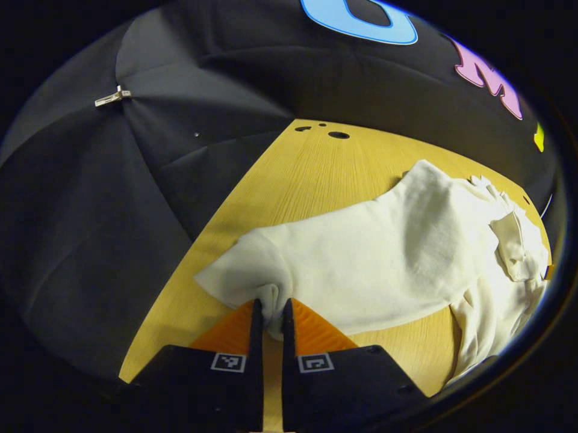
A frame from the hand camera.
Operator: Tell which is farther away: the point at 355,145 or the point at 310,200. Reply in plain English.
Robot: Out of the point at 355,145 and the point at 310,200, the one further from the camera is the point at 355,145.
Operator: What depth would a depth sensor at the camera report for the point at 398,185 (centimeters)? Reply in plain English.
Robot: In this image, the depth of the point at 398,185 is roughly 26.5 cm.
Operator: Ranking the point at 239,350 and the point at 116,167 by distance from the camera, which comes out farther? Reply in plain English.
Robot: Between the point at 116,167 and the point at 239,350, the one that lies farther from the camera is the point at 116,167.
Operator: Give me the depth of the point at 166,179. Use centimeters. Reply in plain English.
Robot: Along the camera's viewing axis, the point at 166,179 is 43.0 cm out.
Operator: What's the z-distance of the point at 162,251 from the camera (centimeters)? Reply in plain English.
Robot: From the viewpoint of this photo, the point at 162,251 is 45.0 cm away.
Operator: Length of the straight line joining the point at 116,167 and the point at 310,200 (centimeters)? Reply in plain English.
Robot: A straight line from the point at 116,167 to the point at 310,200 would be 42.9 cm long.
